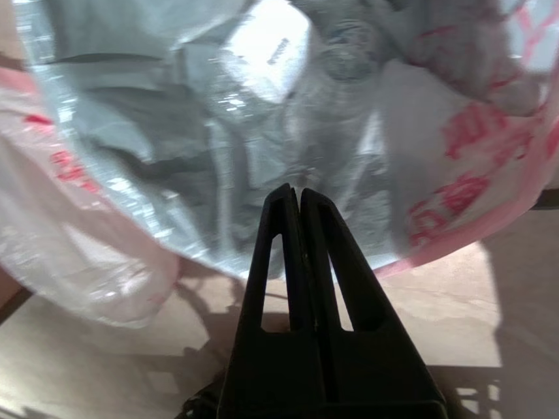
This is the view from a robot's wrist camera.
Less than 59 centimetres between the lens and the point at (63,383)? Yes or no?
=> No
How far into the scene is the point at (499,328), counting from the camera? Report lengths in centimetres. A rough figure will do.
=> 58 centimetres
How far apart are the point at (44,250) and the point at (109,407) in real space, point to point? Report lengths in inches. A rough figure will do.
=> 23 inches
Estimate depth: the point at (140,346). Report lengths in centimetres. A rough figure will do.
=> 81 centimetres
